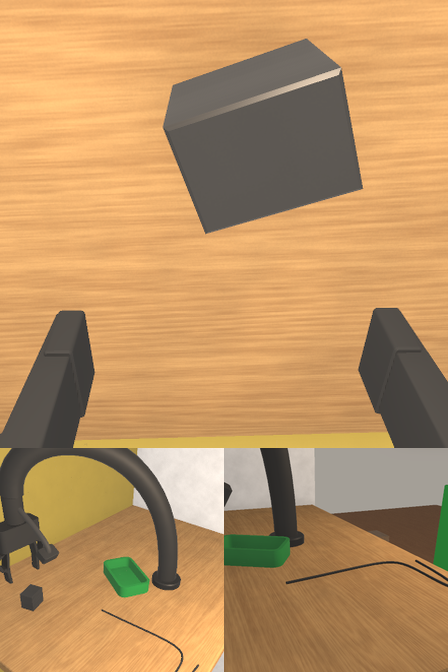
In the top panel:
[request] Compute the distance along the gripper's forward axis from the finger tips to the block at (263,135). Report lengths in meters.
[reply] 0.024 m along the approach axis.
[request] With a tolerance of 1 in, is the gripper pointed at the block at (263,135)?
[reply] No.
